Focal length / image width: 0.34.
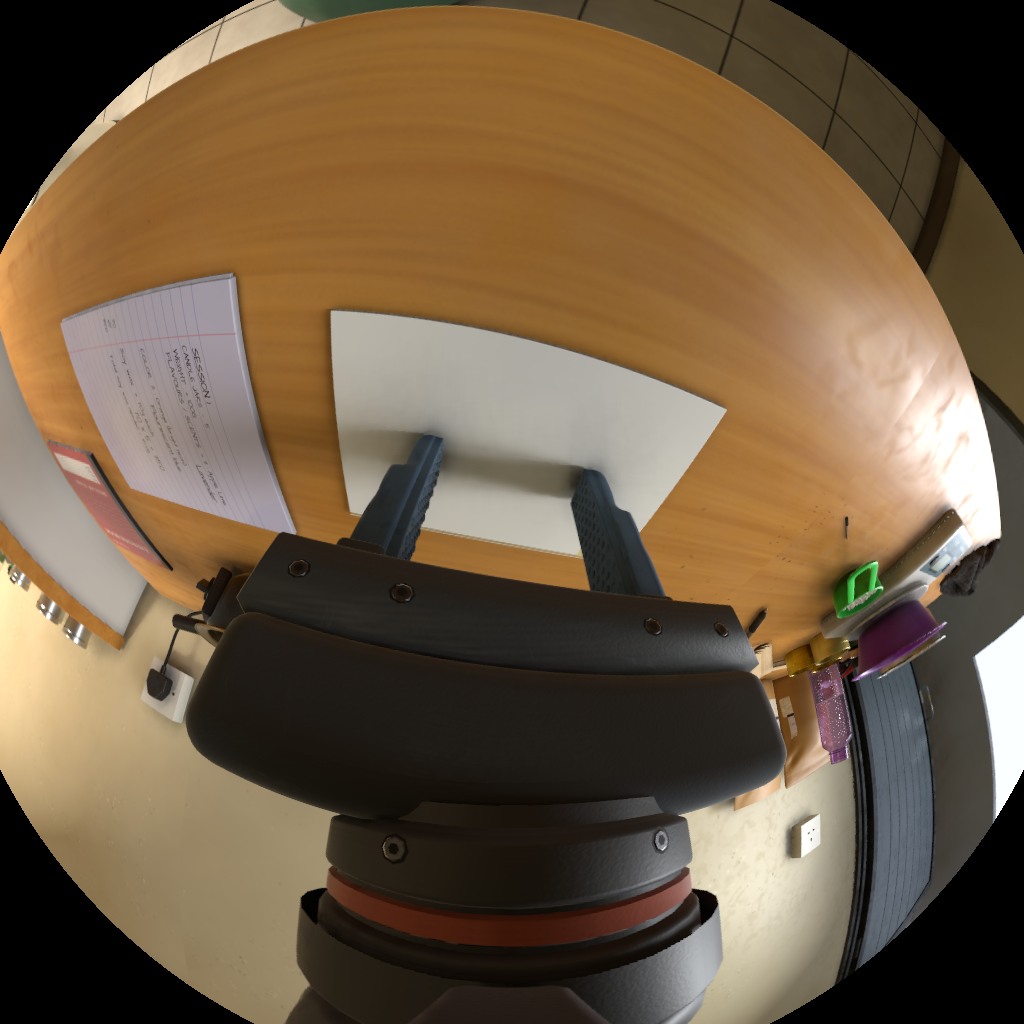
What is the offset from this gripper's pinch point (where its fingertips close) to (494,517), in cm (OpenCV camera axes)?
(-0.8, 2.1, 2.6)

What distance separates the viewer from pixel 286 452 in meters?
0.153

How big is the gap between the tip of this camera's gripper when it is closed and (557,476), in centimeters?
2.2

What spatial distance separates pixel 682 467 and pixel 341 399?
0.153 metres

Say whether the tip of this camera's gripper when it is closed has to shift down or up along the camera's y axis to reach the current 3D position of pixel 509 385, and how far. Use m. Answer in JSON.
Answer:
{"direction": "up", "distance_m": 0.029}

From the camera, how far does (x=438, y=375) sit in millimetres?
120

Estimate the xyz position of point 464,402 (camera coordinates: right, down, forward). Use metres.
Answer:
(-0.018, -0.042, 0.128)

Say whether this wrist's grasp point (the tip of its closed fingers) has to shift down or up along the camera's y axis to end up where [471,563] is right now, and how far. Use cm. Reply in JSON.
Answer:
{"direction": "down", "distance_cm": 5.1}

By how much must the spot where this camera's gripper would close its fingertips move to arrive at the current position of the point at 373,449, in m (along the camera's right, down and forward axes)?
(-0.062, -0.011, -0.004)

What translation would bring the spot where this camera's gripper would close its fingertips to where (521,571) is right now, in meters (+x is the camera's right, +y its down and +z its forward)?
(0.007, 0.056, 0.069)

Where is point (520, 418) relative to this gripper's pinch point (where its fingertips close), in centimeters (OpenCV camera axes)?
(0.4, -1.9, -1.9)

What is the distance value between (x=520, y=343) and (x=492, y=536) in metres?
0.109

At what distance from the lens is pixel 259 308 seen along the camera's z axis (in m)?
0.095

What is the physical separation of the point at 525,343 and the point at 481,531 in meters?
0.106

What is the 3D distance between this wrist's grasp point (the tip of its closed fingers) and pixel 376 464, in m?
0.064

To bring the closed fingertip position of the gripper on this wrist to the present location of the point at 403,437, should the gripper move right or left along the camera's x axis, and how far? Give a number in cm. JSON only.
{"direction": "left", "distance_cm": 4.6}

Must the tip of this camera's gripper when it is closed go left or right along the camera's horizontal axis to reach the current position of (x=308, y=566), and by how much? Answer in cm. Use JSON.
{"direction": "left", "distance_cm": 3.7}

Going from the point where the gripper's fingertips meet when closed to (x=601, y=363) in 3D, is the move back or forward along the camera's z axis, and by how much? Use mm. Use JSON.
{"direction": "back", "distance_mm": 39}

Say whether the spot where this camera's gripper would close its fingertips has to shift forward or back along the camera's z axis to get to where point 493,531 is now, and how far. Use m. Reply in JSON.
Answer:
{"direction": "forward", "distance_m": 0.035}

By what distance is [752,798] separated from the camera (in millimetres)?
374
